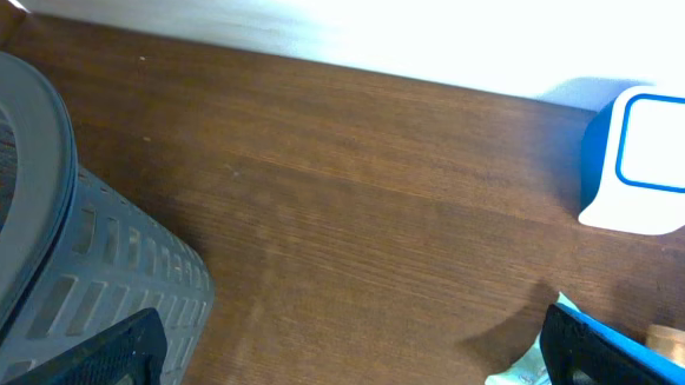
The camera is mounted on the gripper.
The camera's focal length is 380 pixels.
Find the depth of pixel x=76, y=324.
Somewhere near 19.5 centimetres.
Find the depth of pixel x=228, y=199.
Somewhere near 44.5 centimetres.
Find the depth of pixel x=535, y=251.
Somewhere near 39.1 centimetres.
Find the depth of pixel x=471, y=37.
Somewhere near 39.5 centimetres.
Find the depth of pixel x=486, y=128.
Somewhere near 44.5 centimetres.
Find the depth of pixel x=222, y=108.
Somewhere near 48.9 centimetres.
